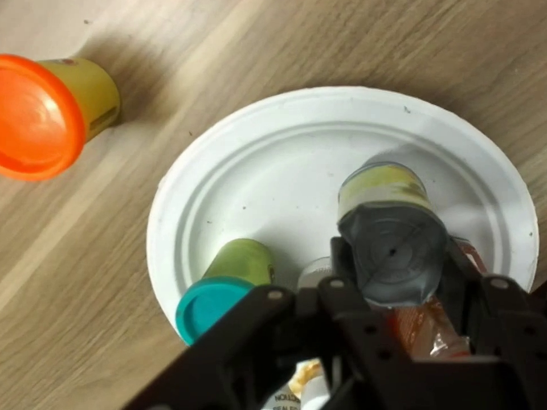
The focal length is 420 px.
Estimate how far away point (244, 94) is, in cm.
21.3
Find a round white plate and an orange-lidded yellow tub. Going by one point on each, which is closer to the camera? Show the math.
Round white plate: pixel (282, 183), depth: about 23.3 cm
Orange-lidded yellow tub: pixel (37, 116), depth: about 17.0 cm
Depths: 17.0 < 23.3
Answer: orange-lidded yellow tub
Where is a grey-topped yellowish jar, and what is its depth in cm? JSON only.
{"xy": [395, 239], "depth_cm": 15.8}
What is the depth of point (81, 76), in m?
0.188
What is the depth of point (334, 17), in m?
0.196
